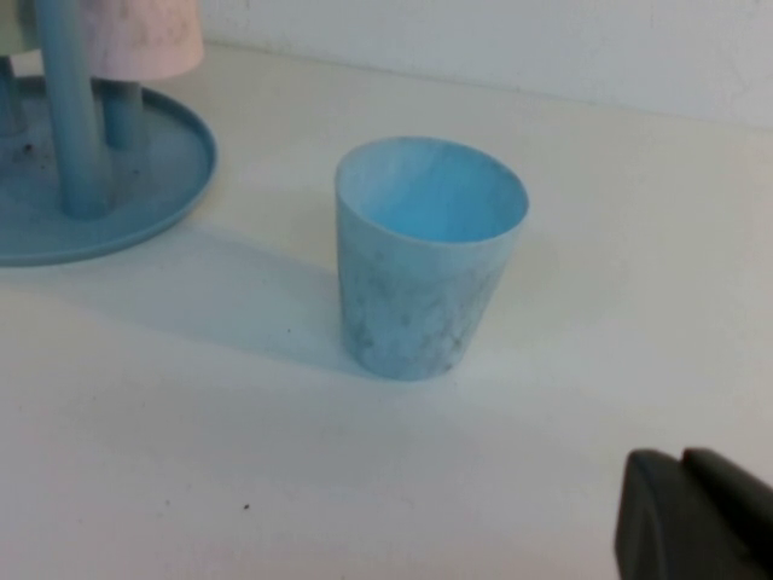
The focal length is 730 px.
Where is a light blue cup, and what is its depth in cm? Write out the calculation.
Location: (433, 210)
Edges: (430, 138), (437, 375)
Span in the image = sqrt((437 - 430)**2 + (375 - 138)**2) = 237 px
Physical span ~ 10.7 cm
Distance from the camera = focal length * physical span / span in the image = 730 * 10.7 / 237 = 33.0 cm
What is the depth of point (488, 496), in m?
0.293
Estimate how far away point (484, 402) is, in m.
0.329
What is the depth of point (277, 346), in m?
0.338
